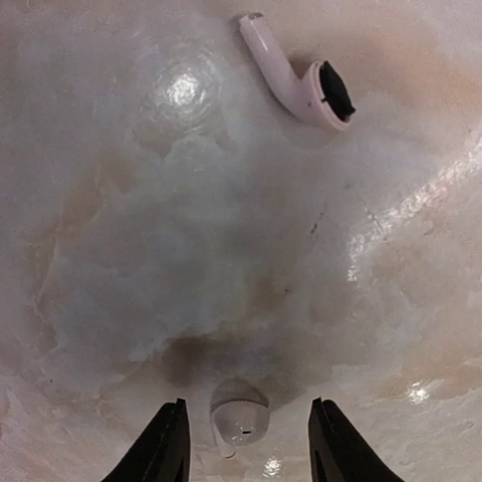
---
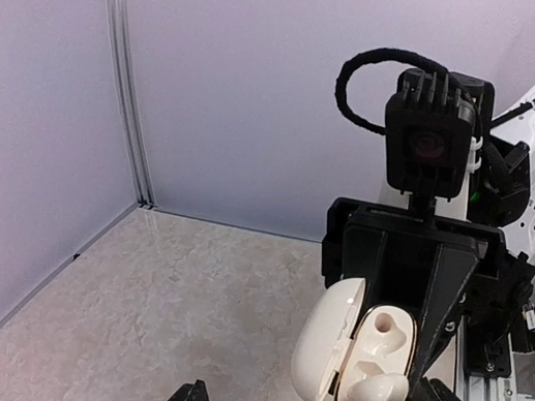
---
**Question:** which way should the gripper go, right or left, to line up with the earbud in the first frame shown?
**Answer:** right

